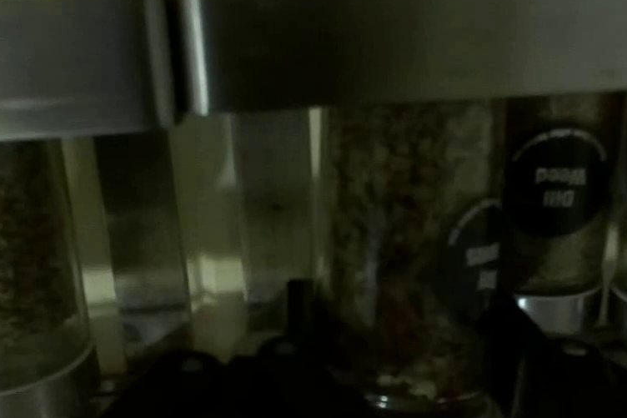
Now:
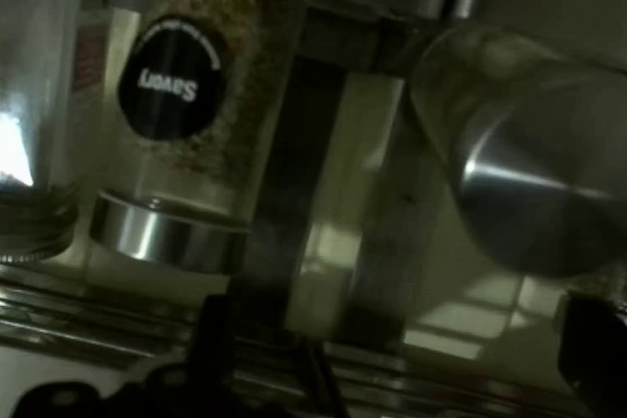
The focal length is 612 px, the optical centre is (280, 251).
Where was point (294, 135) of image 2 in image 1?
[133, 180]
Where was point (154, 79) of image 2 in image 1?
out of view
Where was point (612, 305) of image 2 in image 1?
[500, 284]
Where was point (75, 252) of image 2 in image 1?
out of view
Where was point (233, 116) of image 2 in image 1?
[7, 272]
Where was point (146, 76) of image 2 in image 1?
out of view
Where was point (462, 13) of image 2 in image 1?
[200, 111]
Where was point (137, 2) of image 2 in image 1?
out of view
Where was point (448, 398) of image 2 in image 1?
hidden
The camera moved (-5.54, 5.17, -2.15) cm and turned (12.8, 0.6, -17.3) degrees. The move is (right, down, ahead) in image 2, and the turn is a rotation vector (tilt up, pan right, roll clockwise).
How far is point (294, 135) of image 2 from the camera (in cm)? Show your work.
In image 1: (133, 180)
Lens distortion: small
With the camera's turn undone = (133, 180) rotated by (-12.8, -0.6, 17.3) degrees = (135, 274)
Disparity in x = 135 - 294 = -159 px
Pixels from centre = 135 - 280 = -145 px
Depth = (focal length × move right - pixels from centre × move ahead) / disparity = (612 × (-5.54) - (-145) × (-2.15)) / (-159) = (-3390.48 - 311.75) / (-159) = -3702.23 / (-159) = 23.3 cm
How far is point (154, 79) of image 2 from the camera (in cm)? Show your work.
In image 1: out of view, so can't triangulate
Depth by eye ≈ 15.6 cm
